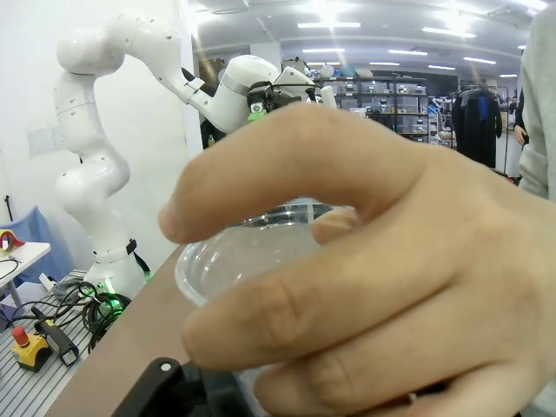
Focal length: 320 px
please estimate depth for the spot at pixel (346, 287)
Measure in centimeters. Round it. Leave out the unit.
7
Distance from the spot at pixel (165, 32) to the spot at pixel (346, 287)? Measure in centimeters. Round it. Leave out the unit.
70
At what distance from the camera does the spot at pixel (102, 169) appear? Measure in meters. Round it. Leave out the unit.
0.70
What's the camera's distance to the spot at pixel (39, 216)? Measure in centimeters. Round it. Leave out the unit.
188
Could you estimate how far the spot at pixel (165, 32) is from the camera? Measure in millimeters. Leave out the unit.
573
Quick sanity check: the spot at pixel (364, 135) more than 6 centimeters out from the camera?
yes
